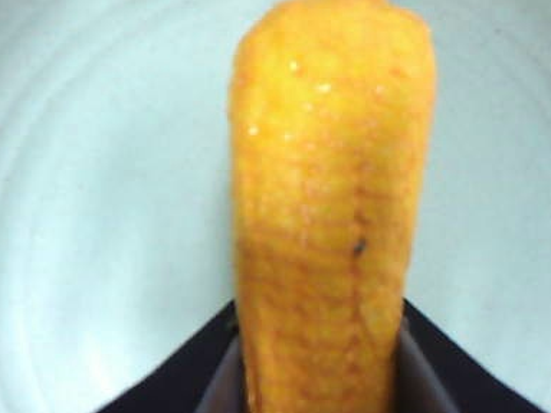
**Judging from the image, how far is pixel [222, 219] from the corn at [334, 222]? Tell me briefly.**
Somewhere around 2.4 inches.

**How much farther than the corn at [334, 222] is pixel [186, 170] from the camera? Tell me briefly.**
Approximately 2.2 inches.

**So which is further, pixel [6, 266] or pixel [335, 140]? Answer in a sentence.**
It would be pixel [6, 266].

